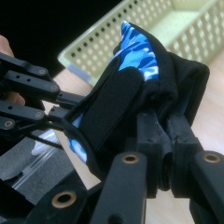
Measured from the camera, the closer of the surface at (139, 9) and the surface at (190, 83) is the surface at (190, 83).
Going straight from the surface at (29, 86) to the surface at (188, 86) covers 15.0 cm.
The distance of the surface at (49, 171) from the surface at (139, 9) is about 138.3 cm.
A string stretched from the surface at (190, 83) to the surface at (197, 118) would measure 16.1 cm.
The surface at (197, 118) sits 24.2 cm from the camera.
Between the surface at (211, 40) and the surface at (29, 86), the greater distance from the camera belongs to the surface at (211, 40).
